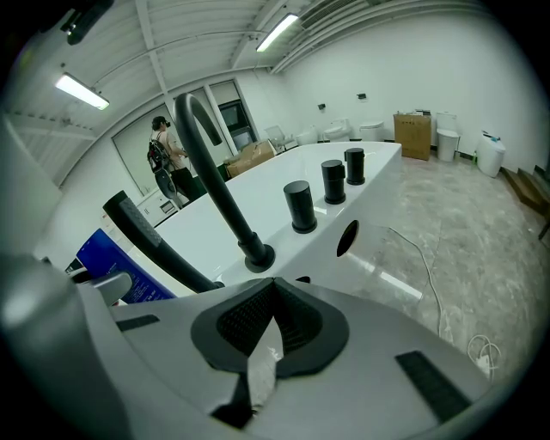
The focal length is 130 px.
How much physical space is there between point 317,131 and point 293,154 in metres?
3.298

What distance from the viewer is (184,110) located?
0.329ft

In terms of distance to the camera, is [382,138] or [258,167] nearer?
[258,167]

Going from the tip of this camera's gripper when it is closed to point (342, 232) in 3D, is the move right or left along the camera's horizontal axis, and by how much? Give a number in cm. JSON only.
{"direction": "right", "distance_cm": 15.3}

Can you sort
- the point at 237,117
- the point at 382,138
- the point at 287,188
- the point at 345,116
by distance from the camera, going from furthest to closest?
the point at 237,117 > the point at 345,116 > the point at 382,138 > the point at 287,188

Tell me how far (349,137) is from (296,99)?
2.017 metres

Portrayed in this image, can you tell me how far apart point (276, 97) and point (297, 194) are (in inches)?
176.17

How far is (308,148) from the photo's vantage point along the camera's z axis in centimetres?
89.2

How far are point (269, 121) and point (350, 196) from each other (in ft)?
13.173

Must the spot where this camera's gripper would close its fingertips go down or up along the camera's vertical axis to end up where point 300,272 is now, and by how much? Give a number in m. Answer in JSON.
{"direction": "down", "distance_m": 0.048}

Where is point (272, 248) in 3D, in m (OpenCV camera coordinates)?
(-0.005, 0.053, 0.211)

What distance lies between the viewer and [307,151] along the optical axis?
2.989ft

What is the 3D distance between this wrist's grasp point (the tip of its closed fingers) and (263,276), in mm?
88

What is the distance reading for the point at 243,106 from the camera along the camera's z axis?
9.574ft

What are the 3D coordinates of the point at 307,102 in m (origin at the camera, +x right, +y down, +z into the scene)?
(0.877, -3.225, 2.916)

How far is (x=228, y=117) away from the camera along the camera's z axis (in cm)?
286.7

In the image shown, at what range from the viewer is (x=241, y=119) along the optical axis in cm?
306.9

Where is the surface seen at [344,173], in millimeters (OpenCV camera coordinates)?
(127, -82, 220)

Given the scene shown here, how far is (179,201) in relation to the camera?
8.819 feet

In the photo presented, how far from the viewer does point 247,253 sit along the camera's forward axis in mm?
185

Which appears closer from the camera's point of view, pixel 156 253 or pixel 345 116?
pixel 156 253

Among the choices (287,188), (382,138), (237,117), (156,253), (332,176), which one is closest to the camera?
(156,253)

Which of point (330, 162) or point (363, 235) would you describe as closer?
point (330, 162)

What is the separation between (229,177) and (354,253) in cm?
304.4

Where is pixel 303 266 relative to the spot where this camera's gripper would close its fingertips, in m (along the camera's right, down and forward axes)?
(0.056, 0.036, 0.113)

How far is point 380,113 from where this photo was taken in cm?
177.6

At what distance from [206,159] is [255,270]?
0.167 metres
